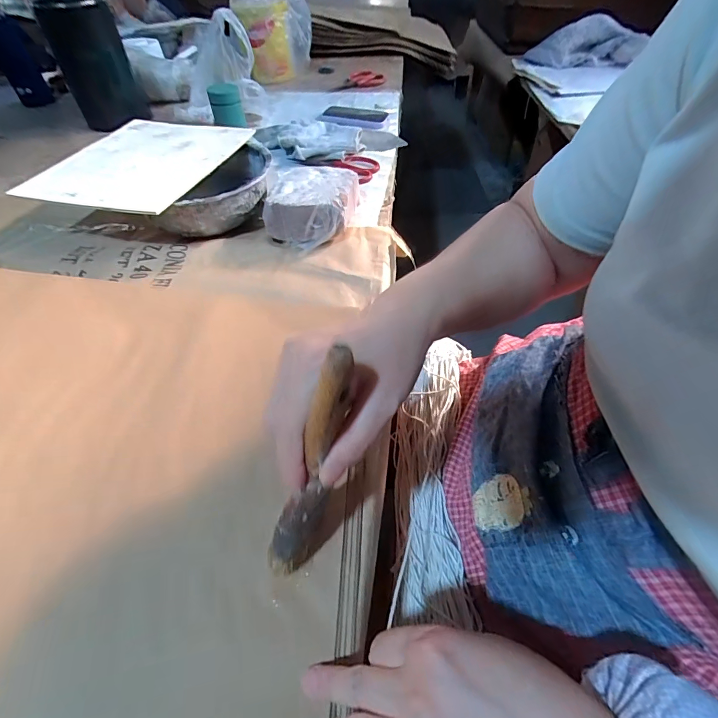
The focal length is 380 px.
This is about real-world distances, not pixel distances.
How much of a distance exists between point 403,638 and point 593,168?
306mm

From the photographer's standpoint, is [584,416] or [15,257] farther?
[15,257]

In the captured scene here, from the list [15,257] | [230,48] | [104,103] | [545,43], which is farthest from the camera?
[545,43]

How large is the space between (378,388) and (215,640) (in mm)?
204

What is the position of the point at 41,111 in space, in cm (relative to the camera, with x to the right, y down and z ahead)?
(-88.4, -68.8, 106.0)

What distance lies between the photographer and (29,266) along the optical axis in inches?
21.87

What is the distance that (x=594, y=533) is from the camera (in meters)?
0.239

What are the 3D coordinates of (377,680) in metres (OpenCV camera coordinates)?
(0.010, 0.168, 0.199)

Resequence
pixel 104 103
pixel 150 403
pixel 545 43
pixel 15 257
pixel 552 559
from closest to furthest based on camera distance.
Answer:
pixel 552 559 → pixel 150 403 → pixel 15 257 → pixel 104 103 → pixel 545 43

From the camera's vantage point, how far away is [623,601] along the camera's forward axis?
233mm

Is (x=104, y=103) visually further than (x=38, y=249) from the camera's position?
Yes

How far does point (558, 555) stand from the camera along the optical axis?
0.251 m

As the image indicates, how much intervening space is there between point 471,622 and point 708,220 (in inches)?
13.49

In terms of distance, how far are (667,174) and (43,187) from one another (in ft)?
2.299

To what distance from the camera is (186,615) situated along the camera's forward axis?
257 mm

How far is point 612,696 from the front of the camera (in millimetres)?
179

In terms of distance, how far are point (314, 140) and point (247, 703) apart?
80.9 centimetres

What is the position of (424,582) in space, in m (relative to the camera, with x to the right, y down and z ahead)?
(0.063, 0.218, 0.371)

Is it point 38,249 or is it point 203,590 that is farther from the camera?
point 38,249

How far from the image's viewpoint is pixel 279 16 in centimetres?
99.4

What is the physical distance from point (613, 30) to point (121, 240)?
179.4cm

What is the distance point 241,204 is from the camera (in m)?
0.545

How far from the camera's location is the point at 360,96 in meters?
0.988
